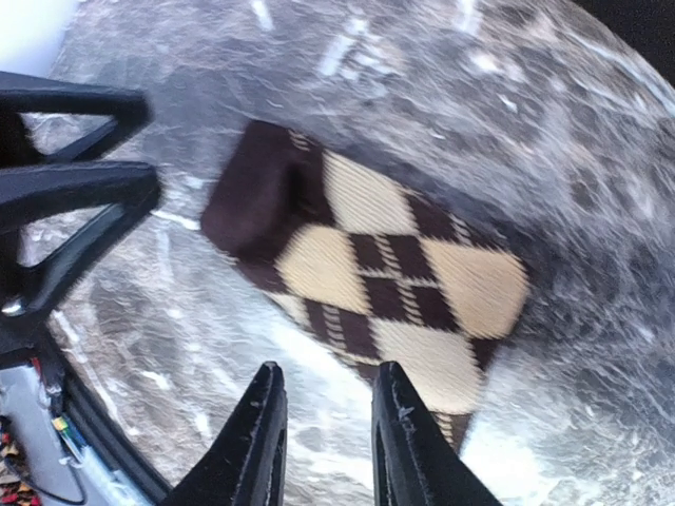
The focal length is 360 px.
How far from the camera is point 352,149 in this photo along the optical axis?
0.533 ft

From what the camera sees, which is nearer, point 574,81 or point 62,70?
point 574,81

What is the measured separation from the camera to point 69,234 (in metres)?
0.28

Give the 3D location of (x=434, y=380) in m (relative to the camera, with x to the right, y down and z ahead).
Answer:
(0.041, 0.048, 0.128)

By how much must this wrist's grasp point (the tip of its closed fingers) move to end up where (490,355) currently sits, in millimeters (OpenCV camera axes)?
(60, 8, 42)

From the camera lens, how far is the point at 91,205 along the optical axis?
3.42 inches

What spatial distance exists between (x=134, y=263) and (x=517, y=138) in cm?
24.3

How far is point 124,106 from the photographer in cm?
11.4

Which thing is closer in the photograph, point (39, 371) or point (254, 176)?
point (254, 176)

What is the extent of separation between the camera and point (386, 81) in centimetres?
15.4

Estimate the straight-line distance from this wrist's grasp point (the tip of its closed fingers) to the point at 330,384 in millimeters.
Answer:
93

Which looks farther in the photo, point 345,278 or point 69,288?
point 345,278

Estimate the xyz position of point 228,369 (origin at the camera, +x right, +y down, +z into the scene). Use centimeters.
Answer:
(-5.6, 6.6, 19.5)

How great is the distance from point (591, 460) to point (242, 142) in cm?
22.9

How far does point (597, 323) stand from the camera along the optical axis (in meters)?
0.12

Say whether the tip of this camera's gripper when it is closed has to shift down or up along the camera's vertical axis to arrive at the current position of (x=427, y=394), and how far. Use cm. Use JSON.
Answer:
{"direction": "down", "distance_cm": 2.4}

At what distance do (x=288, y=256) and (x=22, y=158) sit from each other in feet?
0.41

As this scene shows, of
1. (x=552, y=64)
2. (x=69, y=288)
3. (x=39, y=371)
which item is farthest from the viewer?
(x=39, y=371)

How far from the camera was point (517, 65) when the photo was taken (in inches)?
5.07

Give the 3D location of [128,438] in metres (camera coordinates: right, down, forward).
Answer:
(-0.167, 0.155, 0.246)

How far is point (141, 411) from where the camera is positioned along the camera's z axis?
23.4 cm

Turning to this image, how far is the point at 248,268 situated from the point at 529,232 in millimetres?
126

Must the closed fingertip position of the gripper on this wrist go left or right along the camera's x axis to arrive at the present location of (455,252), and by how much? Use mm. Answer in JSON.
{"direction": "right", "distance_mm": 45}

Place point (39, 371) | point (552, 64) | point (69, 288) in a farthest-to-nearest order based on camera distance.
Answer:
point (39, 371) → point (552, 64) → point (69, 288)

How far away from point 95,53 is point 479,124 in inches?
14.06

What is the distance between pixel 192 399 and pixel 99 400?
5.31 inches

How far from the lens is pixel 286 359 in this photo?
0.18 meters
